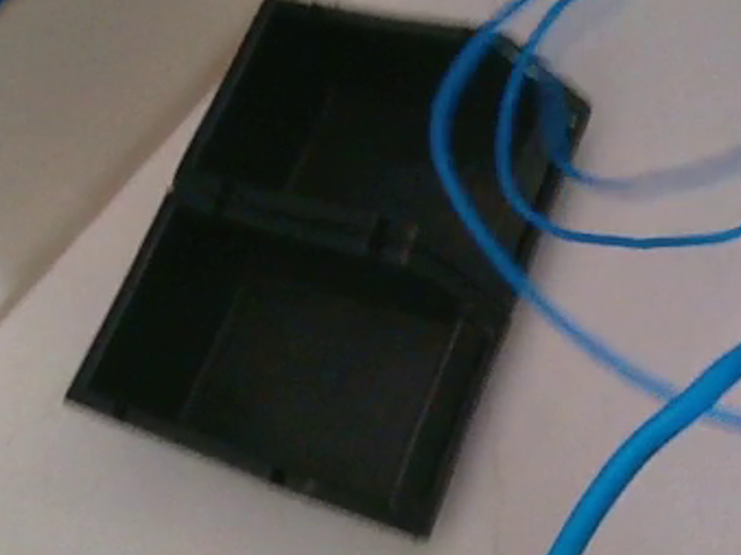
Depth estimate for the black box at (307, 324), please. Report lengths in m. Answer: 0.478 metres
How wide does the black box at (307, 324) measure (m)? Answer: 0.179 metres
